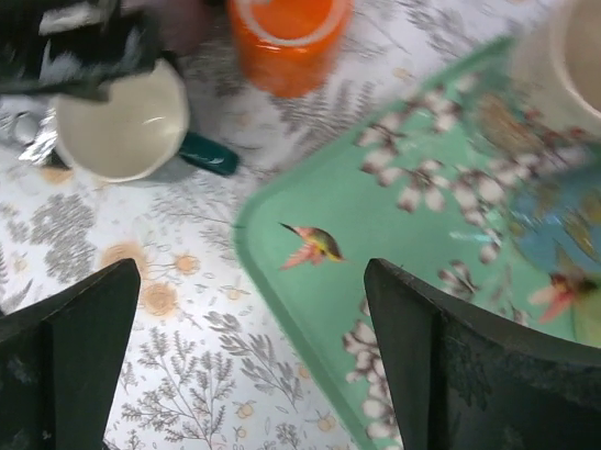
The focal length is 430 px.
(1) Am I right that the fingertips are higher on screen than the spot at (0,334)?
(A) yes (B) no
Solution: (A) yes
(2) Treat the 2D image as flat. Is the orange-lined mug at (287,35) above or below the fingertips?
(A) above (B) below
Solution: (A) above
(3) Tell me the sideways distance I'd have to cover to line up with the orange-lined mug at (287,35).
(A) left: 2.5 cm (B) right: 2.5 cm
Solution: (B) right: 2.5 cm
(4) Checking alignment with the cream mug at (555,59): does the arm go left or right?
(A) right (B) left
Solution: (A) right
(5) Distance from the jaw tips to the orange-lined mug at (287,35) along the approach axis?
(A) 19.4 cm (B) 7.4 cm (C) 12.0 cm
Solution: (A) 19.4 cm
